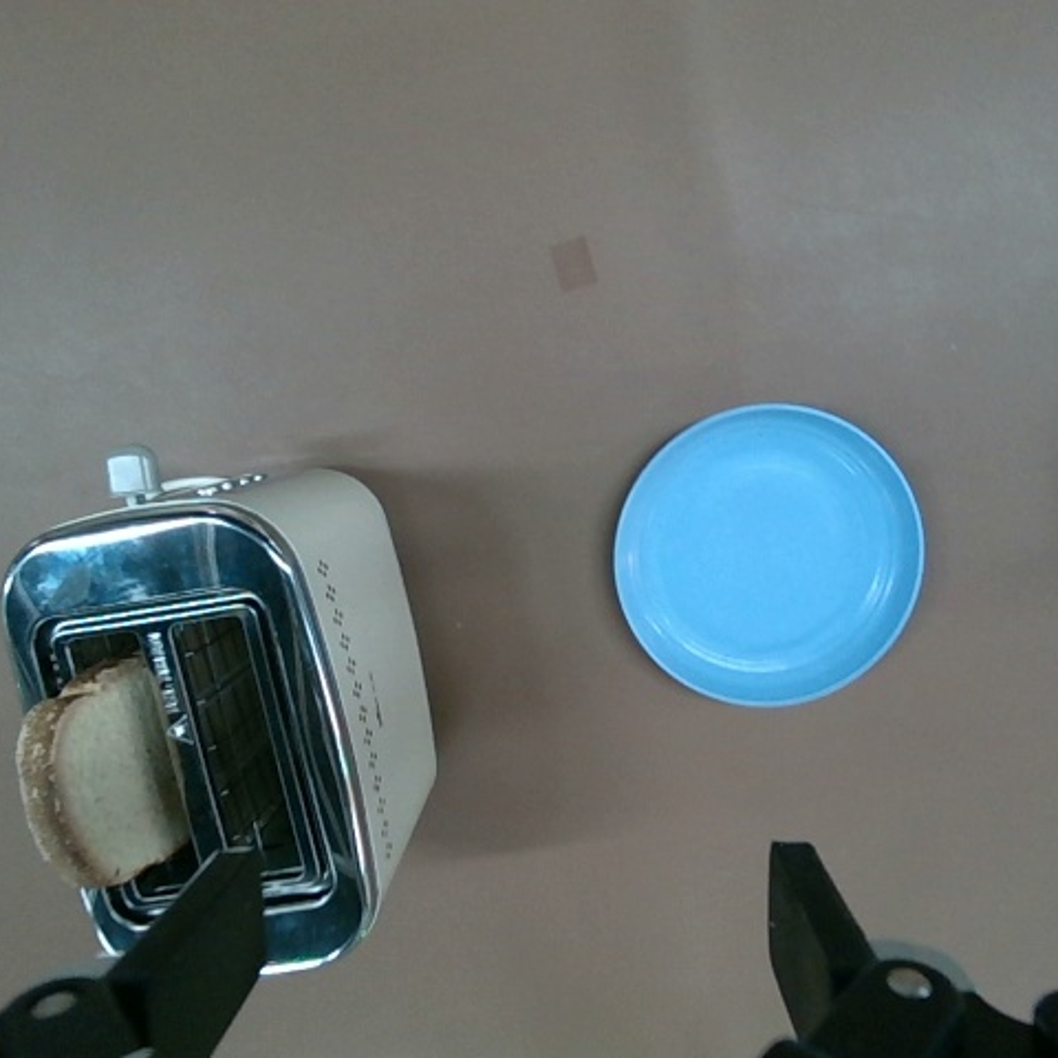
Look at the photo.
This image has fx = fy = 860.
**Any idea how wide the slice near (100, 787) is? Use cm. A rough figure will do.**
About 7 centimetres, judging by the image.

**Width across the blue plate, please. Use cm. A rough figure will do.**
20 centimetres

**So how far away from us is the blue plate in this picture? Use cm. A rough figure will do.**
It's 57 centimetres away.

